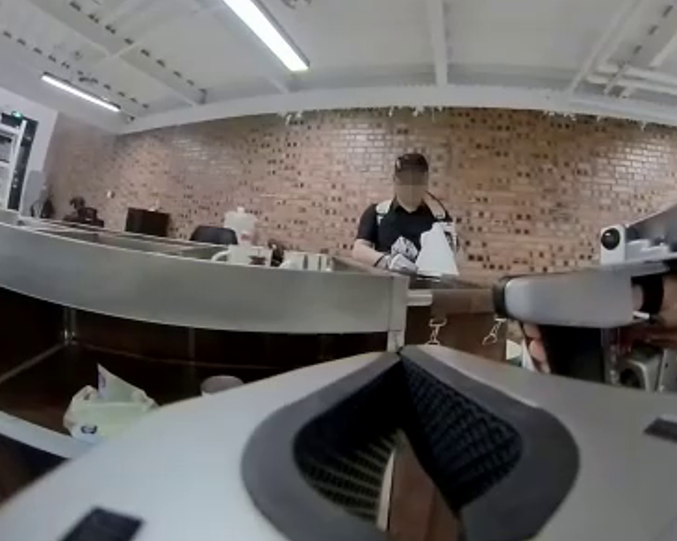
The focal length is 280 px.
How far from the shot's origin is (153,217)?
8.954ft

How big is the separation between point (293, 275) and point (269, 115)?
268.9 cm

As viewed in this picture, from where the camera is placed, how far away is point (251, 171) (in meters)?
2.525

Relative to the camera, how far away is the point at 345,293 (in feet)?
1.132

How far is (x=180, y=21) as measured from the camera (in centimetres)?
158.8

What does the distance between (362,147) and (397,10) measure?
3.624 ft

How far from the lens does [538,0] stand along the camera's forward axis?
0.882 metres

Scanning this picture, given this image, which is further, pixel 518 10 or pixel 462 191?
pixel 462 191

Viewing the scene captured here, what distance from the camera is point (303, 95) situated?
2.308 metres

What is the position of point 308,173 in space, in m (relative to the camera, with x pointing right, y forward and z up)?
(-0.274, 2.343, 0.838)

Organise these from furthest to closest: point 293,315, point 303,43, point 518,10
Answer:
point 303,43
point 518,10
point 293,315

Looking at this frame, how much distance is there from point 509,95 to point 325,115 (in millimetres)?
1615

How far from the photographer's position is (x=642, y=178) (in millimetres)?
1404

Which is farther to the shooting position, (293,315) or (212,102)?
(212,102)

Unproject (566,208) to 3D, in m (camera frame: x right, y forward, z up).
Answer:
(1.750, 1.692, 0.419)

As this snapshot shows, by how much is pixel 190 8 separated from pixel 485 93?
2.442 metres

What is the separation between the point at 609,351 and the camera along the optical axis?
0.486 ft

